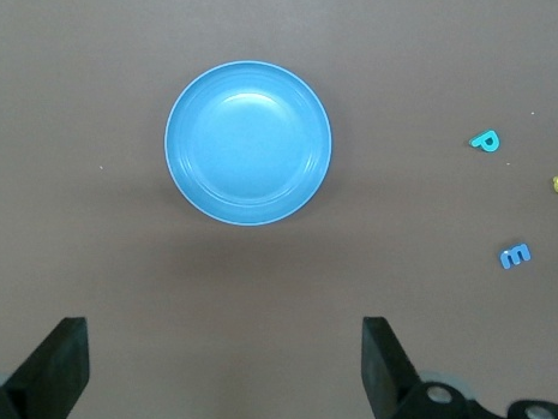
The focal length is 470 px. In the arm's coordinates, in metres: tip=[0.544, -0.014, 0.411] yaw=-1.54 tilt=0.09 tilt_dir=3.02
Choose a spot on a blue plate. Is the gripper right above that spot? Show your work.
Blue plate: at (247, 143)
Where the gripper would land: (251, 143)
Error right in the image ≈ -0.005 m
Error up in the image ≈ 0.000 m
Image right, in the arm's axes = (cos(yaw), sin(yaw)) = (cos(-1.54), sin(-1.54)) = (0.031, -1.000)
Image up, in the arm's axes = (-sin(yaw), cos(yaw)) = (1.000, 0.031)
Move = error right × image right + error up × image up = -0.005 × (0.031, -1.000) + 0.000 × (1.000, 0.031) = (0.000, 0.005) m
New position = tip + move = (0.544, -0.014) + (0.000, 0.005) = (0.544, -0.009) m
Distance to move = √(0.000² + 0.005²) = 0.005 m
Lined up (within 0.02 m)? 0.005 < 0.02, so yes
